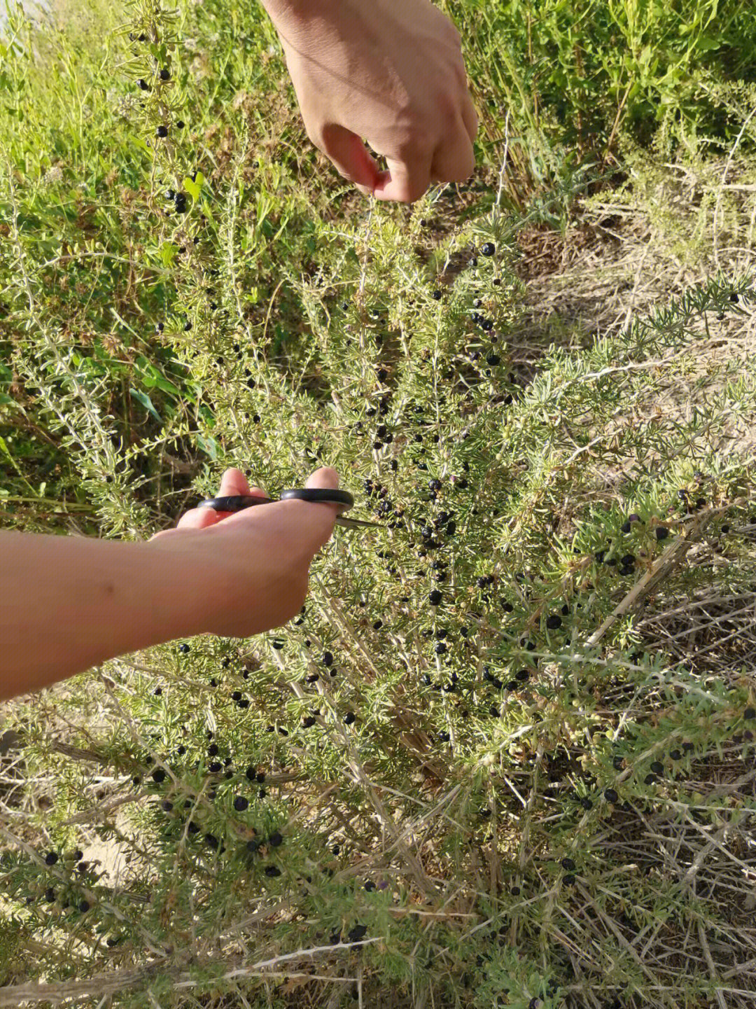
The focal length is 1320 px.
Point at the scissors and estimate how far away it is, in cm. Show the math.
Pixel: (290, 496)
Edge pixels: (201, 501), (379, 522)
Size in pixels = √((379 − 201)² + (522 − 501)²) = 179 px
Actual size ≈ 11.5 cm
Depth = focal length × actual size / size in pixels = 1320 × 11.5 / 179 = 84.8 cm
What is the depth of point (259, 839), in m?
0.86
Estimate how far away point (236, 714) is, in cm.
108.5
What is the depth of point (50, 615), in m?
0.68
